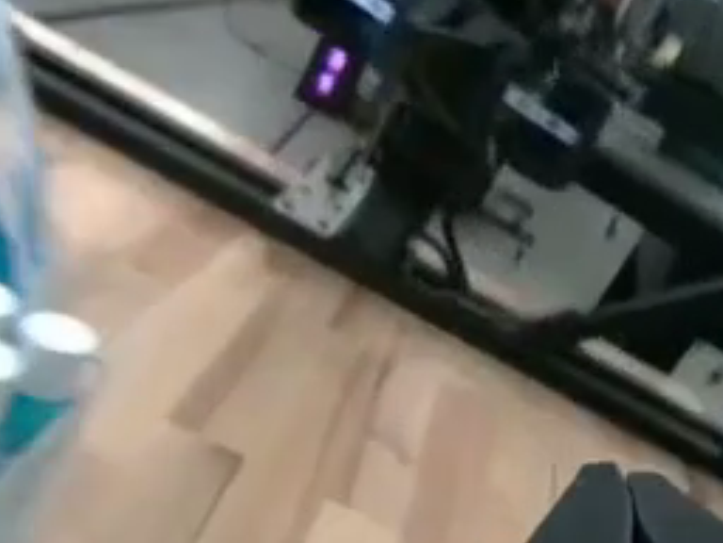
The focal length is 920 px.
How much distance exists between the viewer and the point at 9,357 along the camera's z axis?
0.296 meters

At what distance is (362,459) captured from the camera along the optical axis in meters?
0.449

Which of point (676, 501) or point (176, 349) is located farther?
point (176, 349)

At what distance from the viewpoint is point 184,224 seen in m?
0.574

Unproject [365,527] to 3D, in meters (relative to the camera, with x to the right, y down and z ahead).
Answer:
(0.003, 0.114, 0.407)

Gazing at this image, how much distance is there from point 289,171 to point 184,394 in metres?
0.251

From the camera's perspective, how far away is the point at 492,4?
0.504m

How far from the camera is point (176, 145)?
630mm

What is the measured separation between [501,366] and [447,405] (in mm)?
83

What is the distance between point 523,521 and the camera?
1.508 feet

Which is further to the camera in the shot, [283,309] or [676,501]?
[283,309]

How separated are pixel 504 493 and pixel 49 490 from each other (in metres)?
0.223

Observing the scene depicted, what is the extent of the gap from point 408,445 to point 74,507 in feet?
0.574

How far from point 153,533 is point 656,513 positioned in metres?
0.301

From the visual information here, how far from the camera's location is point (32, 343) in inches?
11.73

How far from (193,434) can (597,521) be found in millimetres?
344

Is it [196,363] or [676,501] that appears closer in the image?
[676,501]

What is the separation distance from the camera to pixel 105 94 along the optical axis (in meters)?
0.655

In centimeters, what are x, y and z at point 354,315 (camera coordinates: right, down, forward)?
(-0.2, 2.7, 56.5)

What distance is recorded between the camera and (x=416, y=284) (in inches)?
24.10

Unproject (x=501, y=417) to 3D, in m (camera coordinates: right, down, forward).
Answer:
(0.084, 0.087, 0.537)
